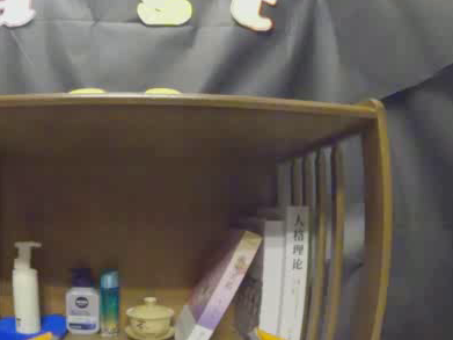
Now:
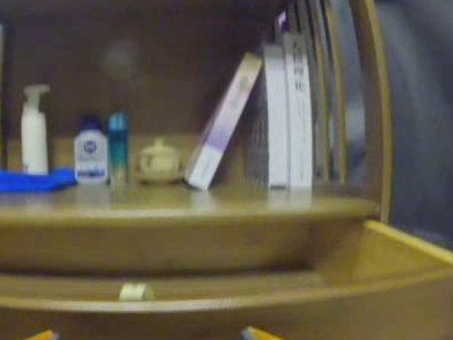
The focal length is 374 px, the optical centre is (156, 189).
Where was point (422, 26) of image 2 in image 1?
[428, 140]
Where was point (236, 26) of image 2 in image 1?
[237, 171]
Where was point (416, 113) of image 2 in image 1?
[413, 234]
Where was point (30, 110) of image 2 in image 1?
[21, 266]
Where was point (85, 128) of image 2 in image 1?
[77, 284]
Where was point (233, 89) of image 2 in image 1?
[229, 269]
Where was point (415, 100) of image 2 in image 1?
[413, 221]
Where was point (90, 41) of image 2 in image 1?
[82, 183]
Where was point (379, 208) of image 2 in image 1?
out of view
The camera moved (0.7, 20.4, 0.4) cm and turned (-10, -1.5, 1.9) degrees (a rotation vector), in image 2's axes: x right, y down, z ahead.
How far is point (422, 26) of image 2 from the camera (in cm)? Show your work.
Same point in image 1: (428, 140)
Lens distortion: too large to triangulate
Depth by eye ~ 69.7 cm
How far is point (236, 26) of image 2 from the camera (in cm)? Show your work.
Same point in image 1: (237, 171)
Lens distortion: too large to triangulate
Depth by eye ~ 66.2 cm
